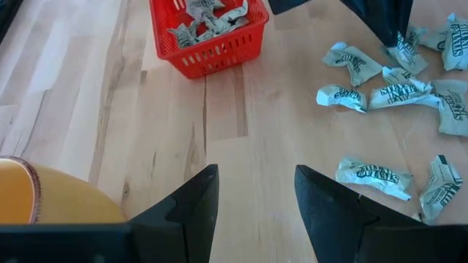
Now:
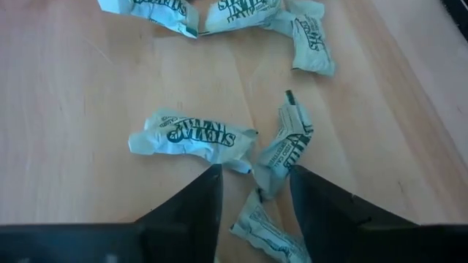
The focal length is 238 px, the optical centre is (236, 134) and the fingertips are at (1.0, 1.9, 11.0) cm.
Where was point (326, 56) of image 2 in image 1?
out of view
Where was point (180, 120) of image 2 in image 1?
[363, 165]
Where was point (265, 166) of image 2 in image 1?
[426, 203]
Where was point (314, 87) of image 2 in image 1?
[459, 146]
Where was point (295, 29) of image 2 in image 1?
[441, 105]
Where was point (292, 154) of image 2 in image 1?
[446, 196]
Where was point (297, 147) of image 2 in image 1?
[450, 192]
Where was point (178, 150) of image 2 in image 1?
[361, 182]
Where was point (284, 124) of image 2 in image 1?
[435, 174]
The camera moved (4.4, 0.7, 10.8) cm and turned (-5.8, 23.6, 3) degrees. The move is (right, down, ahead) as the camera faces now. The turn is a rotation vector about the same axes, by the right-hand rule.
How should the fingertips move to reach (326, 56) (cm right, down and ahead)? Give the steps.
Same point in image 1: out of view, so can't triangulate
Depth ≈ 13.9 cm
Right of the camera = (x - centre x) * depth / focal length = (326 - 236) * 13.9 / 238 = 5.3 cm
Down from the camera = (y - centre y) * depth / focal length = (56 - 134) * 13.9 / 238 = -4.6 cm
Offset = (right, down, depth) - fingertips = (5.3, -4.6, 13.9) - (1.0, 1.9, 11.0) = (4.3, -6.5, 2.9) cm
Between the fingers? no
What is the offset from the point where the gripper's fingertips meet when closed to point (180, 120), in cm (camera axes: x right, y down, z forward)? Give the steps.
Same point in image 1: (363, 165)
Lens distortion: small
With the camera's turn undone = (363, 165) rotated by (5.8, -23.6, -3) degrees = (255, 135)
Shift in x = 255 - 180 = 75 px
Pixels from centre = 255 - 236 = 19 px
Depth = (focal length * move right - pixels from centre * move ahead) / shift = (238 * 4.4 - 19 * 10.8) / 75 = (1047.2 - 205.2) / 75 = 842 / 75 = 11.2 cm
Right of the camera = (x - centre x) * depth / focal length = (180 - 236) * 11.2 / 238 = -2.6 cm
Down from the camera = (y - centre y) * depth / focal length = (120 - 134) * 11.2 / 238 = -0.7 cm
Offset = (right, down, depth) - fingertips = (-2.6, -0.7, 11.2) - (1.0, 1.9, 11.0) = (-3.6, -2.6, 0.2) cm
Between the fingers? no
